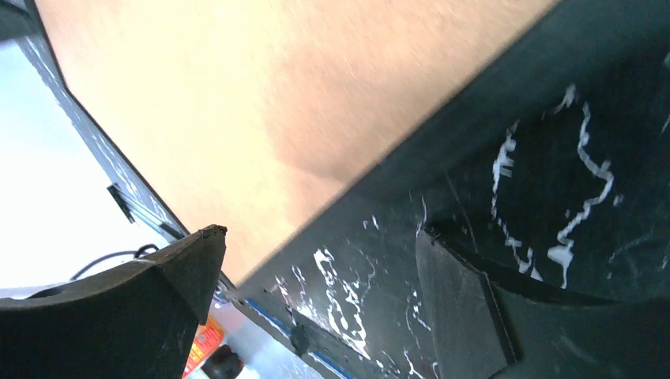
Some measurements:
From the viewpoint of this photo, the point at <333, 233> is 0.203 meters away.
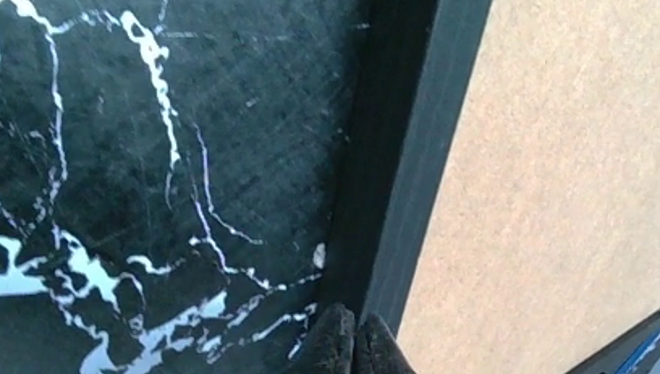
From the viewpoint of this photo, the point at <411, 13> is 0.125 meters away.
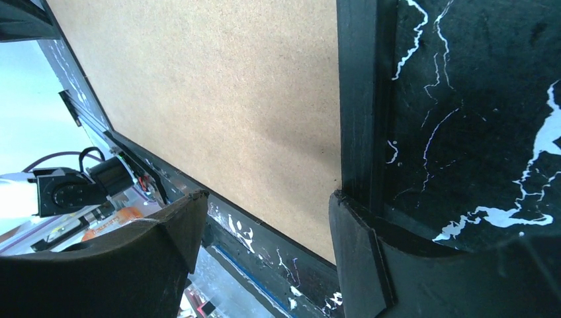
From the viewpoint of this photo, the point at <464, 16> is 0.087 meters away.
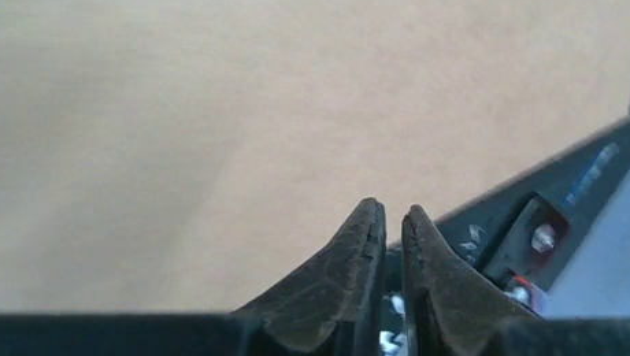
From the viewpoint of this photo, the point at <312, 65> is 0.249 meters away.
